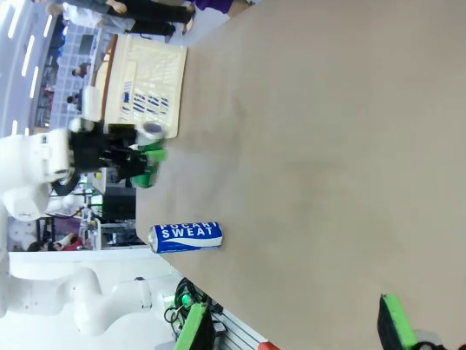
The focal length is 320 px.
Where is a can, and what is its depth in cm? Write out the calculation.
Position in the image: (197, 235)
Edge pixels: (148, 240), (221, 233)
Size in pixels = sqrt((221 - 148)^2 + (240 - 233)^2) = 73 px
Real size: about 12.6 cm
Depth = focal length * real size / size in pixels = 320 * 12.6 / 73 = 55.2 cm
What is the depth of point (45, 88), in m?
3.420
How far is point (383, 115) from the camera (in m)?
0.295
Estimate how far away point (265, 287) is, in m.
0.461
